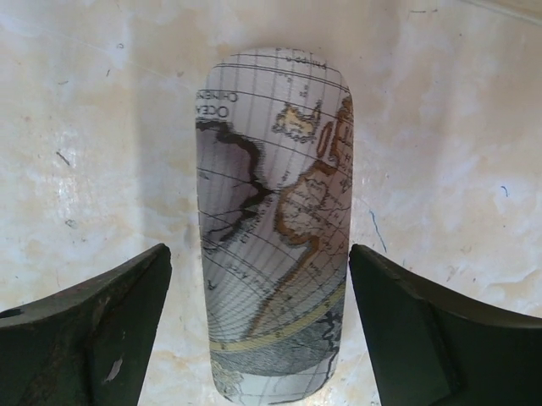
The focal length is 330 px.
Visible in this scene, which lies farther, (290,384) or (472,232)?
(472,232)

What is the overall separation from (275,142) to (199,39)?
6.2 centimetres

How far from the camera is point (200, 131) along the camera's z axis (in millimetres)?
118

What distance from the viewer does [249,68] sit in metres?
0.113

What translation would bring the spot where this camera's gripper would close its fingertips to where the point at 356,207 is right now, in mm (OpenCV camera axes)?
(45, -19, 13)

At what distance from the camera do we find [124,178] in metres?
0.152

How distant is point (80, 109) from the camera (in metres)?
0.143

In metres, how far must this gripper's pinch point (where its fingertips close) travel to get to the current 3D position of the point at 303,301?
0.030

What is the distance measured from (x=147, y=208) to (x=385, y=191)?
0.114 m

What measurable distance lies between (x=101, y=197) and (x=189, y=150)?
0.155 ft

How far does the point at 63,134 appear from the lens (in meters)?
0.145

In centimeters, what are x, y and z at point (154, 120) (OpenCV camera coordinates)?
(-5.1, -3.8, 14.6)

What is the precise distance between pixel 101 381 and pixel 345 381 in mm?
149

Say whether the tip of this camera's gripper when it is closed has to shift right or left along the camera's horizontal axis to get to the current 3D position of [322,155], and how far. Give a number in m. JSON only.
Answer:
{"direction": "right", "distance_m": 0.022}

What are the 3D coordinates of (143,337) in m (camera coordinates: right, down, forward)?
(-0.044, 0.046, 0.114)

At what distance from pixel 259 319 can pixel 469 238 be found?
0.117m

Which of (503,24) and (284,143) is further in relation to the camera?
(503,24)

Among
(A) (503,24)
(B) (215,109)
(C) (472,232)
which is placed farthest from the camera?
(C) (472,232)

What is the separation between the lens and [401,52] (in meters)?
0.143

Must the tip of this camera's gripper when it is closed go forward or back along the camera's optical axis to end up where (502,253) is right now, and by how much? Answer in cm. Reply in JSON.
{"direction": "forward", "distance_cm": 2.5}

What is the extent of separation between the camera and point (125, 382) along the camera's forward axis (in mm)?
100

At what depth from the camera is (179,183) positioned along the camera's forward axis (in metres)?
0.154

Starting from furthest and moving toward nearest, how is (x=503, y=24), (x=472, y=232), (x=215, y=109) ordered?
1. (x=472, y=232)
2. (x=503, y=24)
3. (x=215, y=109)

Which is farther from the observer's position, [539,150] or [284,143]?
[539,150]

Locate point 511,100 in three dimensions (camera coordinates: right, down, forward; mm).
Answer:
(111, -49, 152)

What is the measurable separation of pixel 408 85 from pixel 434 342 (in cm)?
11.3

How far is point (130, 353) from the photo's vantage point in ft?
0.339
